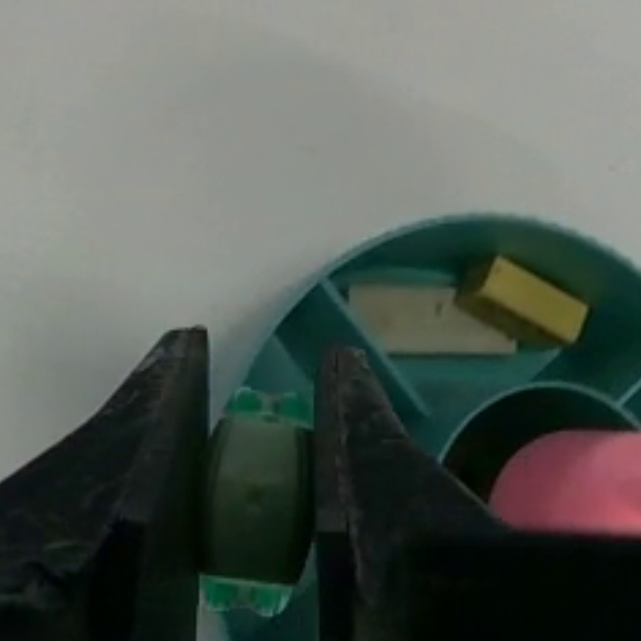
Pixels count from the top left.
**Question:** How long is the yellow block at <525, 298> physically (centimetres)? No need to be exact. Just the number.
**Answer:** 4

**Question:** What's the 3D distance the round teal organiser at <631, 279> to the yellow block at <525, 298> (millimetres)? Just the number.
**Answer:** 34

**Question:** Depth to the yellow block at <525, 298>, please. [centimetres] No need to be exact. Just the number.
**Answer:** 31

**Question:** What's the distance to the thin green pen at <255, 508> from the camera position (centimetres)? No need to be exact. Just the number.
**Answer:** 12

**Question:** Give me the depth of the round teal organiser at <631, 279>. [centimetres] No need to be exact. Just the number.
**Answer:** 29

